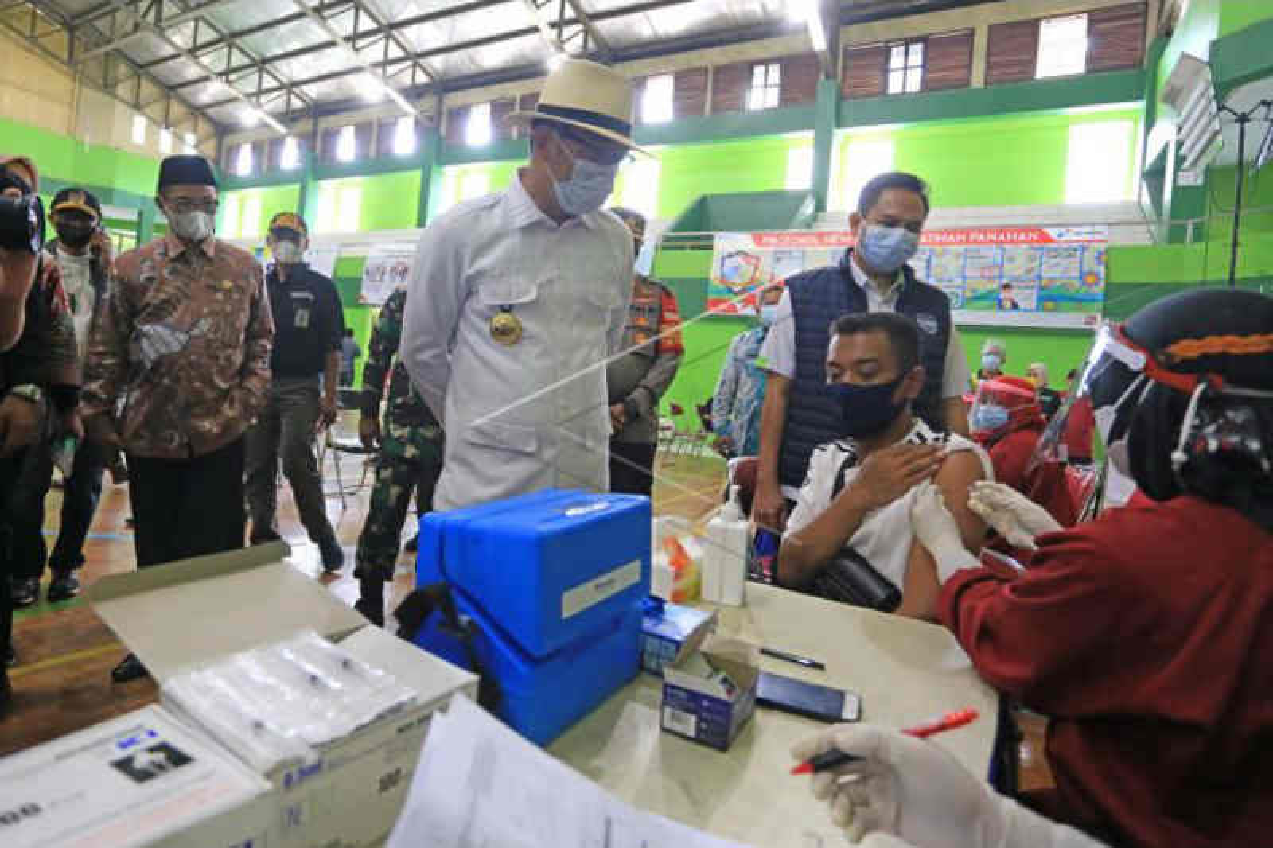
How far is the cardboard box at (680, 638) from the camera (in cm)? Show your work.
Edges: (641, 623), (714, 623)
Actual span parallel to the image plane ≈ 10.5 cm
Span in pixels = 714 − 641 = 73 px
Focal length ≈ 700 px
Depth = focal length × actual span / span in pixels = 700 × 10.5 / 73 = 100.7 cm
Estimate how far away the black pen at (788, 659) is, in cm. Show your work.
Edges: (758, 649), (825, 668)
Actual span parallel to the image plane ≈ 10.9 cm
Span in pixels = √((825 − 758)² + (668 − 649)²) = 70 px
Depth = focal length × actual span / span in pixels = 700 × 10.9 / 70 = 109.0 cm
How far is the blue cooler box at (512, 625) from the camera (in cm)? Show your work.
Edges: (543, 491), (543, 745)
Actual span parallel to the image plane ≈ 30.1 cm
Span in pixels = 745 − 491 = 254 px
Depth = focal length × actual span / span in pixels = 700 × 30.1 / 254 = 83.0 cm
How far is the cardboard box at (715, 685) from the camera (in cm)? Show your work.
Edges: (713, 634), (713, 749)
Actual span parallel to the image plane ≈ 13.7 cm
Span in pixels = 749 − 634 = 115 px
Depth = focal length × actual span / span in pixels = 700 × 13.7 / 115 = 83.4 cm
